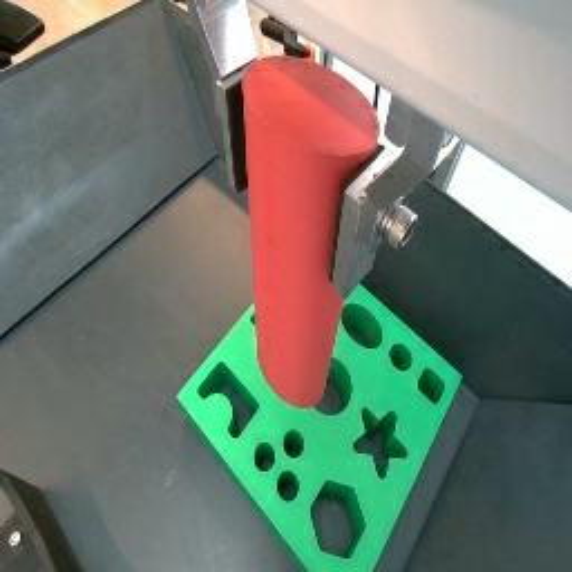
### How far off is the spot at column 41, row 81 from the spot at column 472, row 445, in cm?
~65.8 centimeters.

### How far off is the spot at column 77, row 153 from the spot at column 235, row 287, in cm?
~27.1 centimeters.

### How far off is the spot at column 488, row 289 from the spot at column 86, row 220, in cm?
~53.2 centimeters.

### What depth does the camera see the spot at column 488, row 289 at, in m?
~0.387 meters.

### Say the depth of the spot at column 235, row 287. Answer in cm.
~50.1 centimeters.

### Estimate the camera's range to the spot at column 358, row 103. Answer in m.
~0.128 meters.

